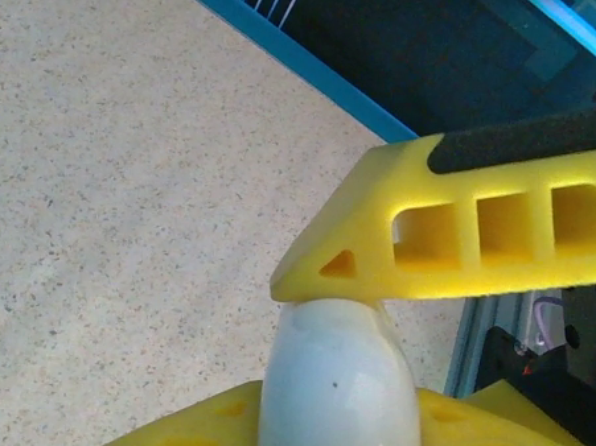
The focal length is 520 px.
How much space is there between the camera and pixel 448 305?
51.1cm

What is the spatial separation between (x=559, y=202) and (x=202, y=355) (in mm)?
330

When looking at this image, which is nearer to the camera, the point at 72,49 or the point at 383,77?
the point at 72,49

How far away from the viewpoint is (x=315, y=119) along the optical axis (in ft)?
1.879

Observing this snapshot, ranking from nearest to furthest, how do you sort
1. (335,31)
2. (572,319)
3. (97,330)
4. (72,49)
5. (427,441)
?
(427,441), (572,319), (97,330), (72,49), (335,31)

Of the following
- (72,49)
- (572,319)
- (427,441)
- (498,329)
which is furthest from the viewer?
(498,329)

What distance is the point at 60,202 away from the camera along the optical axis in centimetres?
39.3

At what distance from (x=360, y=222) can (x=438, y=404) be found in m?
0.030

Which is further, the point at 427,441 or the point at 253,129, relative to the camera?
the point at 253,129

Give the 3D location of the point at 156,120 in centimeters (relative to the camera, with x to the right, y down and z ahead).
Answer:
(-12.7, -9.3, 47.5)

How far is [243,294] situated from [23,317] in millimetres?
154

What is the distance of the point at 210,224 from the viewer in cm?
44.0

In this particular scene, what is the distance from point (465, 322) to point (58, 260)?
1.224 feet

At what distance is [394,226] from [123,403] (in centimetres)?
29.9

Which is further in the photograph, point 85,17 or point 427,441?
point 85,17

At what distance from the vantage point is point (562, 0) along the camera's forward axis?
495mm

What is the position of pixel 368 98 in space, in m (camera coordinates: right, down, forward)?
(0.090, -0.159, 0.653)

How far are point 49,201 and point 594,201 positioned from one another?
389 millimetres

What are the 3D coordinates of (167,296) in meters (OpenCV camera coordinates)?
(-0.097, 0.055, 0.390)

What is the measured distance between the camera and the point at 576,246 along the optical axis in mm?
77

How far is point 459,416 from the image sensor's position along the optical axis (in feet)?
0.237

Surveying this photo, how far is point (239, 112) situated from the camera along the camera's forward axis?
52.7 cm

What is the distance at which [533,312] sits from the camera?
0.560 metres
